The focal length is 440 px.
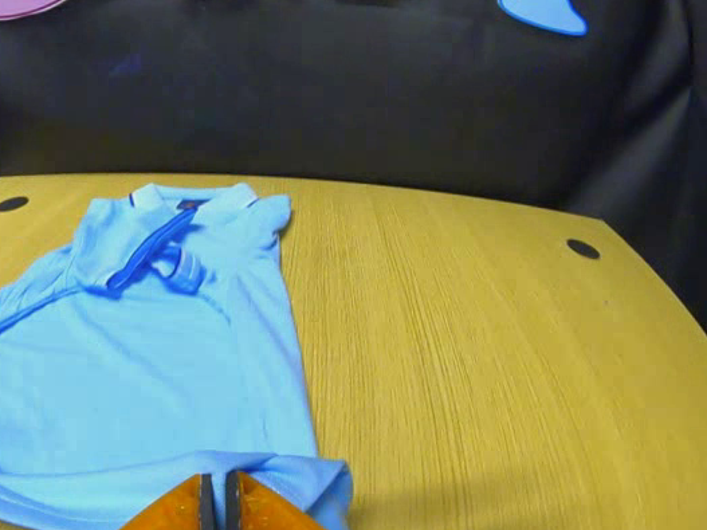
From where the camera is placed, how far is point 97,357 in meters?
0.257

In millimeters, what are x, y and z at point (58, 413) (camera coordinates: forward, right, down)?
(208, -180, 108)

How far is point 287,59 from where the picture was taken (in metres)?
0.533

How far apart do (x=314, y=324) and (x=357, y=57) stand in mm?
441

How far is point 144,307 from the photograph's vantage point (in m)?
0.313

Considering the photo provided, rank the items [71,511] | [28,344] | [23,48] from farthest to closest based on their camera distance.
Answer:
[23,48], [28,344], [71,511]

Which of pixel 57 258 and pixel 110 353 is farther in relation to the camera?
pixel 57 258

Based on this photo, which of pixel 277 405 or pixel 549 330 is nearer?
pixel 277 405

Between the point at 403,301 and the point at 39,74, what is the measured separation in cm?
62.1

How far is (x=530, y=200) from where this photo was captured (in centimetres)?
69.5

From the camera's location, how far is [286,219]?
0.463 meters

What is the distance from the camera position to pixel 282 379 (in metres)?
0.260

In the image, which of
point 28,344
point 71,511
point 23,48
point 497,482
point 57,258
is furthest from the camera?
point 23,48

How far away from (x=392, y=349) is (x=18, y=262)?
1.258ft

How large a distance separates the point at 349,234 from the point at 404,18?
1.231 ft

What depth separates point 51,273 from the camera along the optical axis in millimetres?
319

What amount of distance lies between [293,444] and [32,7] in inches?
27.61

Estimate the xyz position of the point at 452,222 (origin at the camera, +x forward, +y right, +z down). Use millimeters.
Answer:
(543, 130, -62)

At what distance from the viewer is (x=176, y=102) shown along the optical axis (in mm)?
542

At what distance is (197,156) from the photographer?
0.595m

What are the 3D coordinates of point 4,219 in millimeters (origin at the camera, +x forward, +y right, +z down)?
(427, -449, -83)

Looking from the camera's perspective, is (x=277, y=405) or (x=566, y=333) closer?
(x=277, y=405)

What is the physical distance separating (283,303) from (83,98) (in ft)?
1.616
